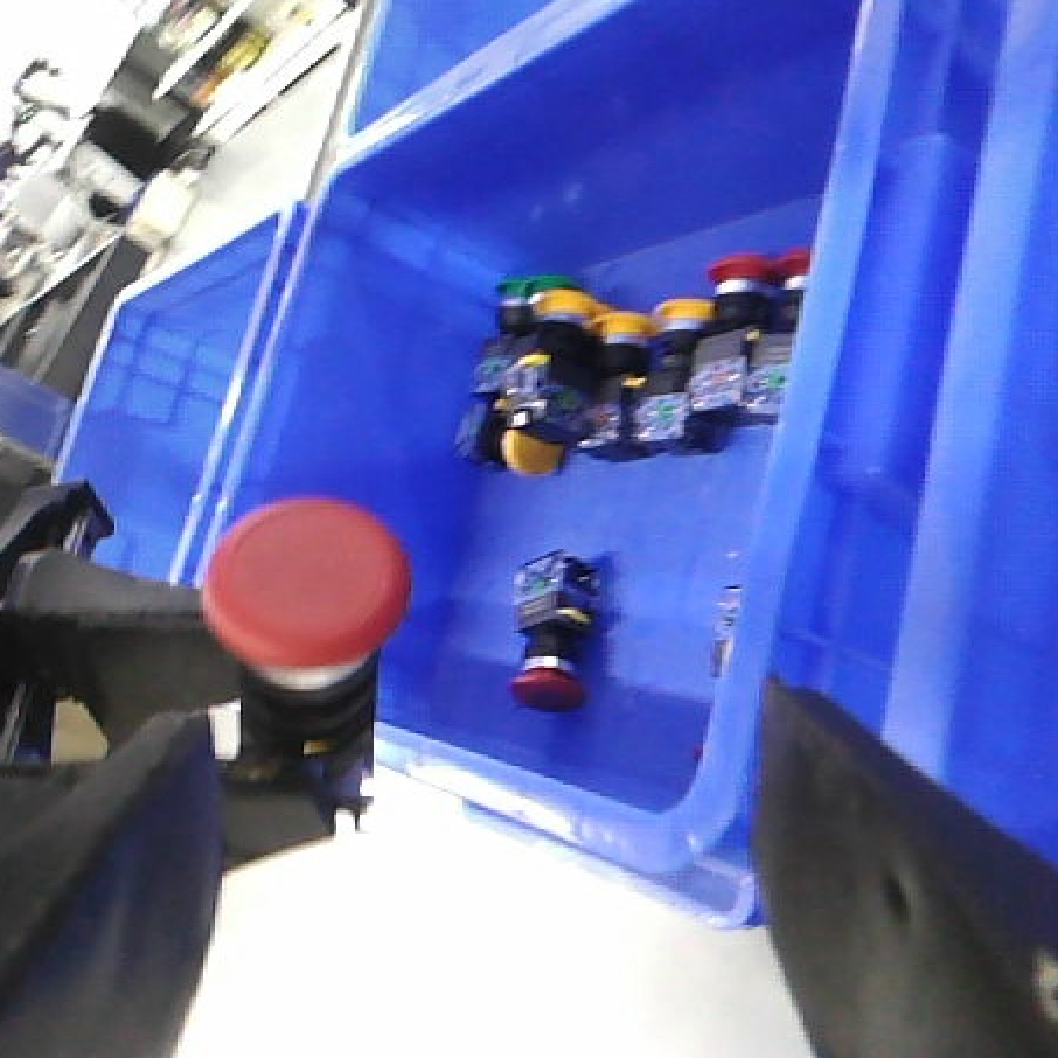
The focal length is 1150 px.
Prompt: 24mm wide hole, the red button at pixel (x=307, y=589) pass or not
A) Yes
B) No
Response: B

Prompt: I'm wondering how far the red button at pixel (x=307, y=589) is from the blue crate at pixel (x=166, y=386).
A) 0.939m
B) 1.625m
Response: A

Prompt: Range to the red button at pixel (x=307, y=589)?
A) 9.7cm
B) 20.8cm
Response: B

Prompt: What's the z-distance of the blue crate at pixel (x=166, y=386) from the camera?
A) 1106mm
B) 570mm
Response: A

